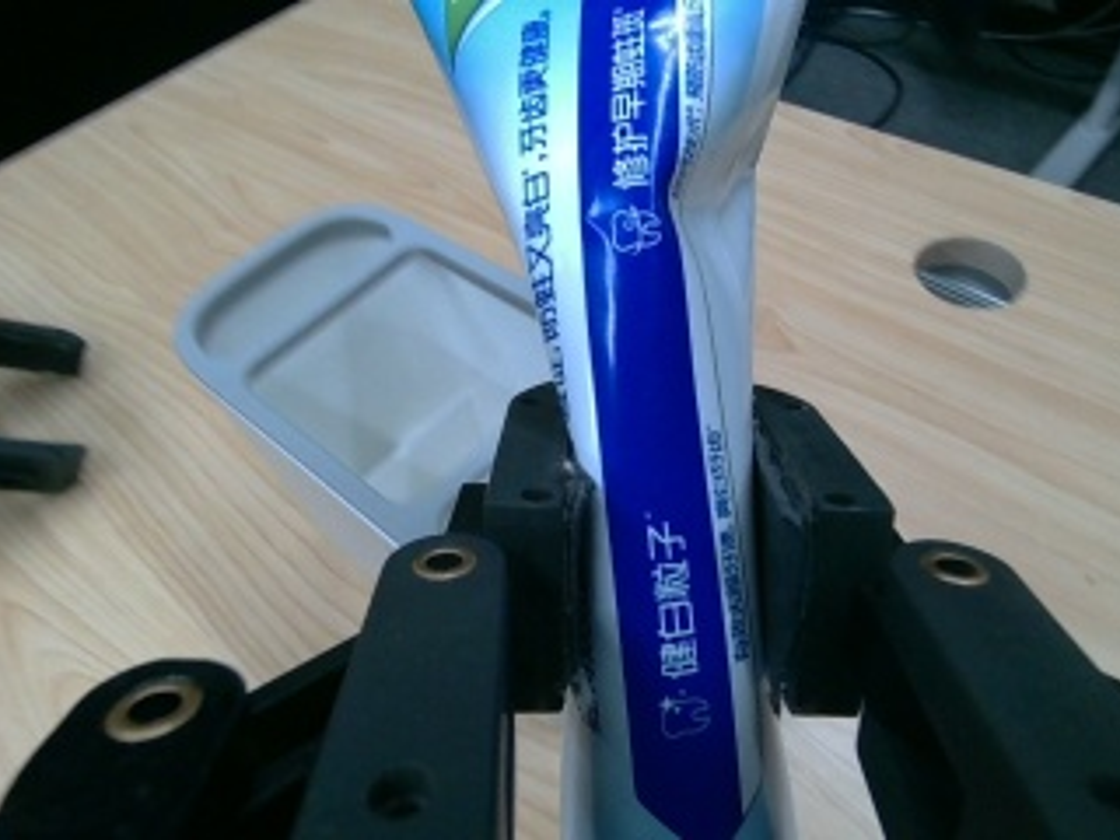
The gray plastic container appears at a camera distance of 236 mm.
